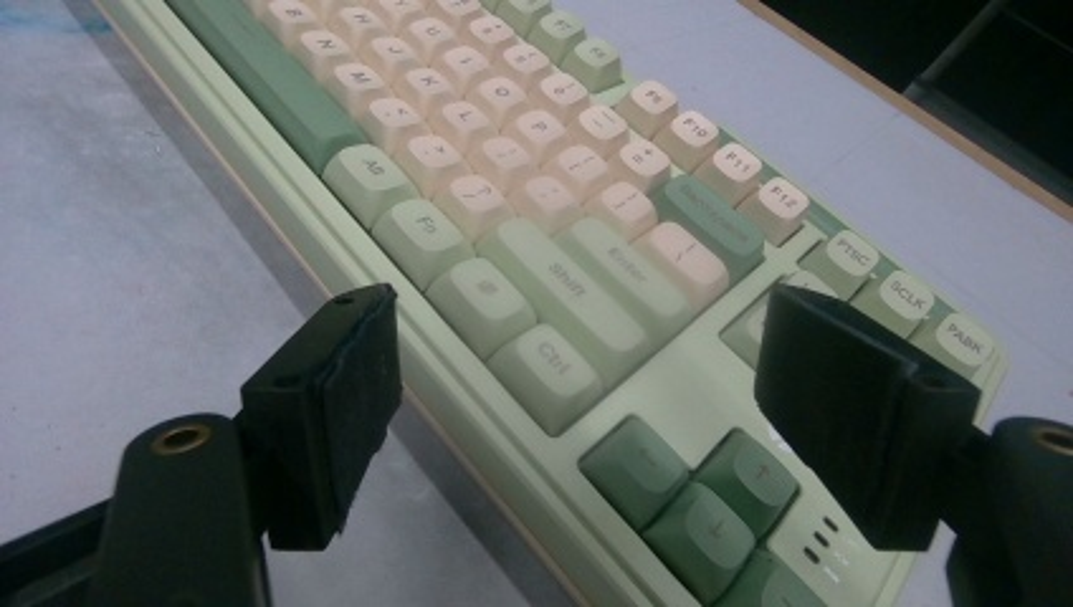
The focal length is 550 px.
**Which of the Ctrl key at [537, 365] or the long green spacebar survives longer if the picture is cropped downward from its top?**
the Ctrl key

**If a divider is placed between the Ctrl key at [537, 365] and the long green spacebar, on which side of it in the image does the long green spacebar end up, right or left?**
left

**If the long green spacebar tows the Ctrl key at [537, 365] behind it, which way is the pair heading in the image, left or right?**
left

